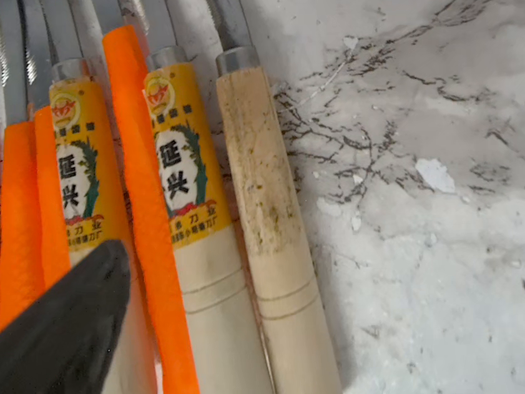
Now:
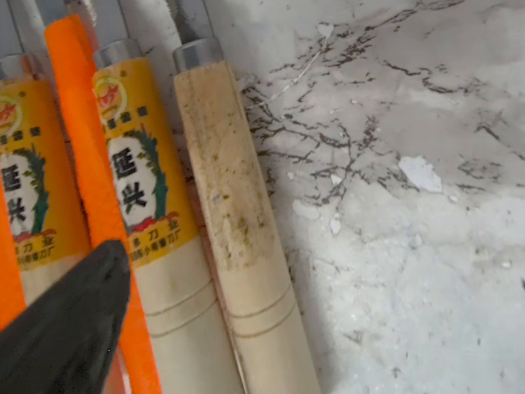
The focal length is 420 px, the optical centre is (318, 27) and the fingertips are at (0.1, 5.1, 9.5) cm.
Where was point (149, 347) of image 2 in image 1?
[184, 323]
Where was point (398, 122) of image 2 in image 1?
[415, 127]
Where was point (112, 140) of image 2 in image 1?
[160, 133]
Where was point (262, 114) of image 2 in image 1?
[291, 118]
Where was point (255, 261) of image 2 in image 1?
[283, 248]
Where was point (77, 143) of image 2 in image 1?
[126, 138]
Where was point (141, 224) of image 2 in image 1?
[183, 209]
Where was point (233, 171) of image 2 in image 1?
[266, 164]
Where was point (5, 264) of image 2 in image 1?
[55, 247]
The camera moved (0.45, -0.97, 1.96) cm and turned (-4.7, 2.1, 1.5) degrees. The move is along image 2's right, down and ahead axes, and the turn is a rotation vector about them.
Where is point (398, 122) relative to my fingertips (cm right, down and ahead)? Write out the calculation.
In image 1: (415, 127)
Lens distortion: small
With the camera's turn undone = (415, 127) rotated by (4.7, -2.1, -1.5) degrees = (400, 88)
Shift in y = 88 - 122 = -34 px
Pixels from centre = 88 - 27 = 61 px
Depth = (focal length * move down - pixels from centre * move ahead) / shift = (420 * (-0.97) - 61 * 1.96) / (-34) = (-407.4 - 119.56) / (-34) = -526.96 / (-34) = 15.5 cm
Right of the camera ~ 2.9 cm
Down from the camera ~ 3.3 cm
Offset = (right, down, depth) - fingertips = (2.9, 3.3, 15.5) - (0.1, 5.1, 9.5) = (2.8, -1.8, 6.0) cm
Between the fingers? no
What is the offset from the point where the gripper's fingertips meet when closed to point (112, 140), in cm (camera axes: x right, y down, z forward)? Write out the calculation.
In image 1: (160, 133)
Lens distortion: small
With the camera's turn undone = (160, 133) rotated by (4.7, -2.1, -1.5) degrees = (148, 103)
Shift in y = 103 - 140 = -37 px
Pixels from centre = 103 - 27 = 76 px
Depth = (focal length * move down - pixels from centre * move ahead) / shift = (420 * (-0.97) - 76 * 1.96) / (-37) = (-407.4 - 148.96) / (-37) = -556.36 / (-37) = 15.0 cm
Right of the camera ~ -7.4 cm
Down from the camera ~ 3.8 cm
Offset = (right, down, depth) - fingertips = (-7.4, 3.8, 15.0) - (0.1, 5.1, 9.5) = (-7.5, -1.3, 5.5) cm
Between the fingers? no
